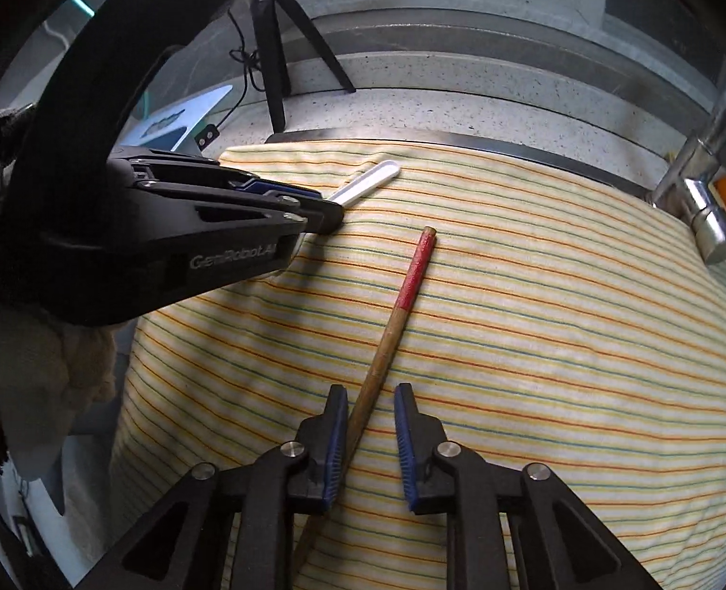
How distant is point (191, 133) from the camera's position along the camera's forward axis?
0.581 feet

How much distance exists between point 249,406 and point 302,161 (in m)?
0.161

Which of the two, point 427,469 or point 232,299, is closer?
point 427,469

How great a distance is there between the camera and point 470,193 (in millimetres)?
157

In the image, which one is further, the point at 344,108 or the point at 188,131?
the point at 344,108

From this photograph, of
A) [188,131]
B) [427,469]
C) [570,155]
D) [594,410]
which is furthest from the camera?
[570,155]

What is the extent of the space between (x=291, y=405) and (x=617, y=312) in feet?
0.558

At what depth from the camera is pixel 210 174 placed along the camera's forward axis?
0.384 feet

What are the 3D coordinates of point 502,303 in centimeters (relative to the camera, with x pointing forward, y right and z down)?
(12.6, 6.4, 0.3)

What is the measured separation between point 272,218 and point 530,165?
0.524 ft

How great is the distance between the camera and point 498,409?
108 millimetres

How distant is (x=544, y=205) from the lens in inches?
5.63

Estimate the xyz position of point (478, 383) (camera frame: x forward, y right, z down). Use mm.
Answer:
(114, 49, 37)

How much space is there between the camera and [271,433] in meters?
0.122

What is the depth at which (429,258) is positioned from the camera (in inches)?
5.62

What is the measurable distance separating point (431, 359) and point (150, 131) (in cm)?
34.4

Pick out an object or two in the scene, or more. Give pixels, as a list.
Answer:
- cream knitted sleeve [49,367]

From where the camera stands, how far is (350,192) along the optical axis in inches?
6.65
